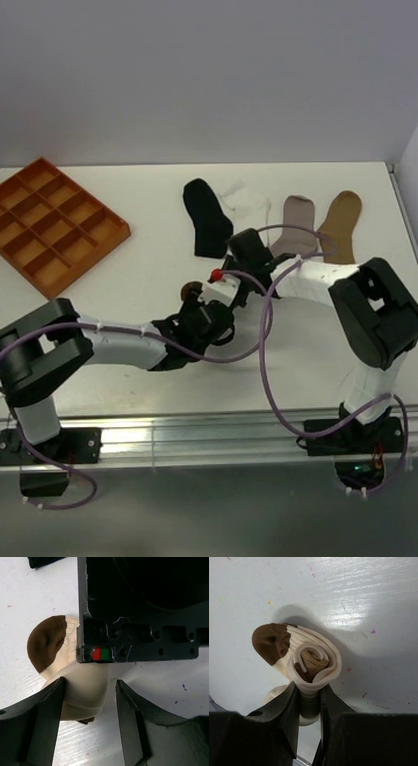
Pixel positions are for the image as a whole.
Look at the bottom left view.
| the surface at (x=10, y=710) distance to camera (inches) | 3.0 |
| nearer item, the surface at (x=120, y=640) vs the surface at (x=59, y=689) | surface at (x=120, y=640) |
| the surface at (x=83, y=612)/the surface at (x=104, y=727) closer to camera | surface at (x=83, y=612) |
